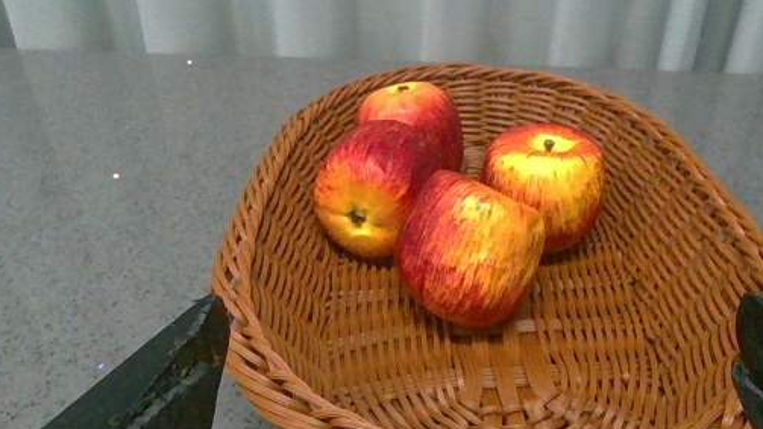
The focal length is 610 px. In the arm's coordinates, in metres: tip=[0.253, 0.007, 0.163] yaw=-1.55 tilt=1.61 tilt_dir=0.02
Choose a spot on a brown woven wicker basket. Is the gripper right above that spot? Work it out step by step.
Brown woven wicker basket: at (574, 414)
Where the gripper would land: below the image
Gap right in the image ≈ 0.059 m
Gap up in the image ≈ 0.095 m
Image right, in the arm's axes = (cos(yaw), sin(yaw)) = (cos(-1.55), sin(-1.55)) = (0.021, -1.000)
Image up, in the arm's axes = (-sin(yaw), cos(yaw)) = (1.000, 0.021)
Move = gap right × image right + gap up × image up = 0.059 × (0.021, -1.000) + 0.095 × (1.000, 0.021) = (0.096, -0.057) m
Target = tip + move = (0.253, 0.007) + (0.096, -0.057) = (0.349, -0.050) m
Distance to move = √(0.096² + (-0.057)²) = 0.112 m
Lined up (within 0.02 m)? 0.112 ≥ 0.02, so no
